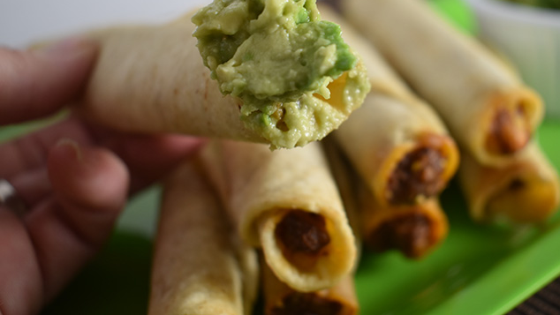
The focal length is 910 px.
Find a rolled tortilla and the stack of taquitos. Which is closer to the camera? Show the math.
Rolled tortilla: at (196, 101), depth ≈ 24.1 cm
Stack of taquitos: at (463, 98), depth ≈ 32.9 cm
Comparison: 24.1 < 32.9
Closer to the camera: rolled tortilla
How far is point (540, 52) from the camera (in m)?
0.381
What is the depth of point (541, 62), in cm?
38.4
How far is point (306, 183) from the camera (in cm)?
26.7
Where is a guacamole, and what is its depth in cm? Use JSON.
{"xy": [280, 60], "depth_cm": 21.2}
